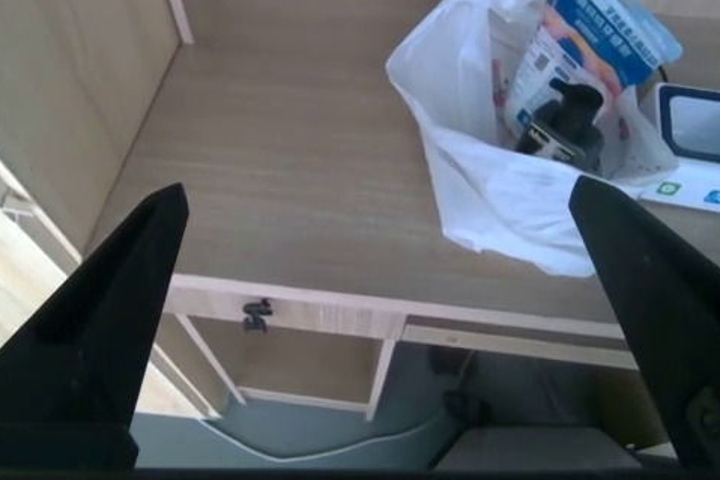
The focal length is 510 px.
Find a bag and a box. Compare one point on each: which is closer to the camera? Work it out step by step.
Bag: at (502, 188), depth ≈ 41.7 cm
Box: at (699, 118), depth ≈ 48.1 cm
Depths: 41.7 < 48.1
Answer: bag
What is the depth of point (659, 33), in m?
0.419
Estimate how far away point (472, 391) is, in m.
1.048
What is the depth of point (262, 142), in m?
0.541
